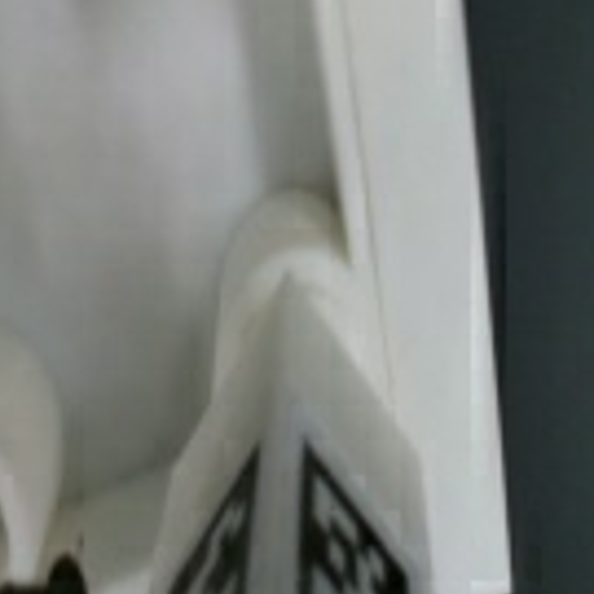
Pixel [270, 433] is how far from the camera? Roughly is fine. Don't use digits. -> ninety-three millimetres
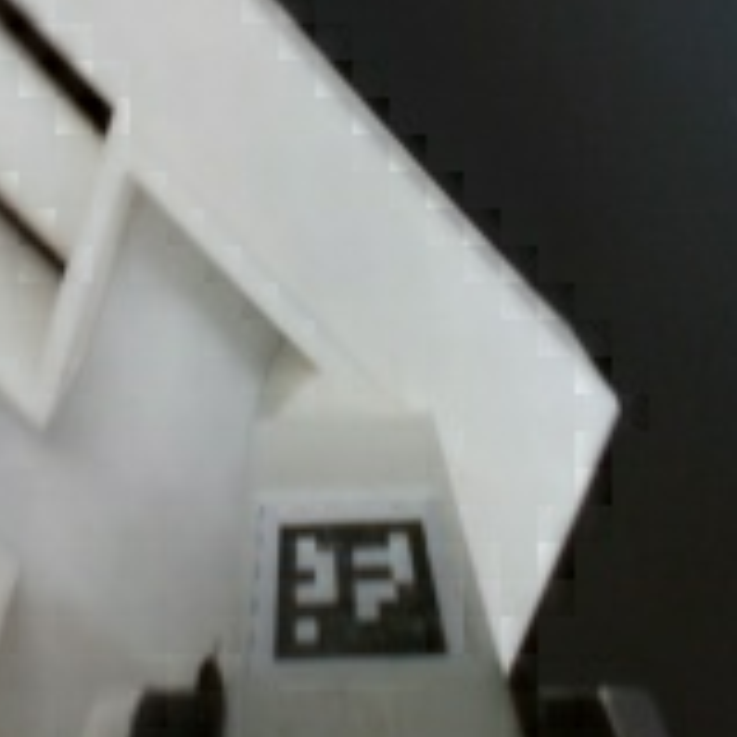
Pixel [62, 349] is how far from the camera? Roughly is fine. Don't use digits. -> one hundred twenty-nine millimetres
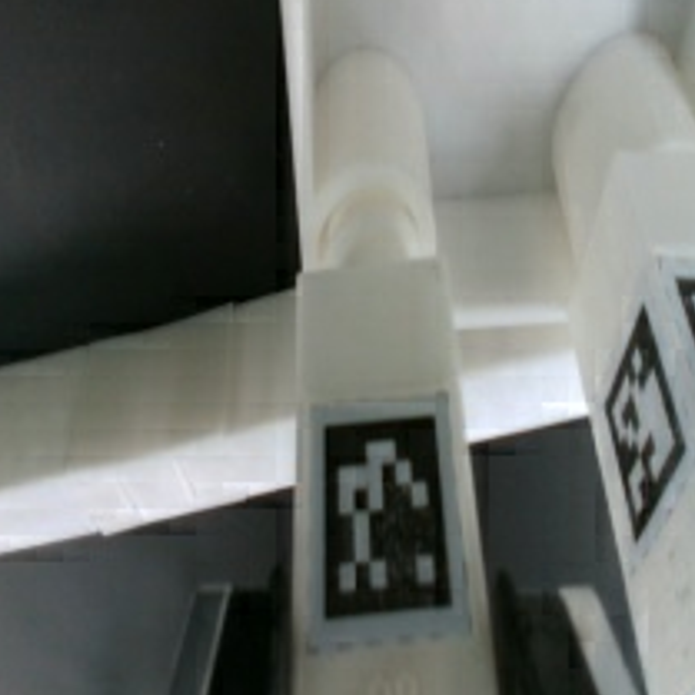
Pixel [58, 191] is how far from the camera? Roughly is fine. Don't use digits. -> one hundred sixty millimetres
